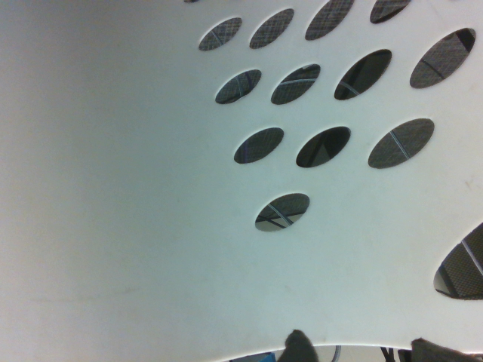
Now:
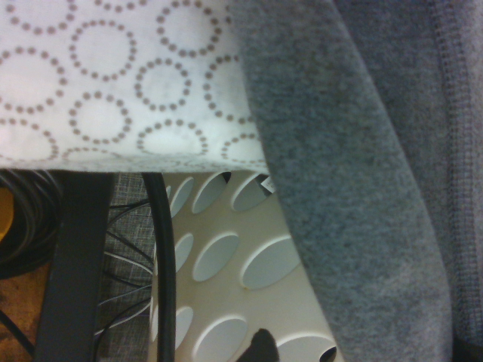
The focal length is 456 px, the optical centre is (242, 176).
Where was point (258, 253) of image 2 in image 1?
out of view
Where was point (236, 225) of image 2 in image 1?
out of view
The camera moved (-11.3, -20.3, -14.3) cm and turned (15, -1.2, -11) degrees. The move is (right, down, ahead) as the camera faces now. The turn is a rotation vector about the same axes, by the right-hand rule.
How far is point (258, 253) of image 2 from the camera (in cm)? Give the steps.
Same point in image 1: out of view, so can't triangulate
Depth by eye ≈ 30.1 cm
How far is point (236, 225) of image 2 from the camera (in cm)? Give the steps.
Same point in image 1: out of view, so can't triangulate
Depth by eye ≈ 33.4 cm
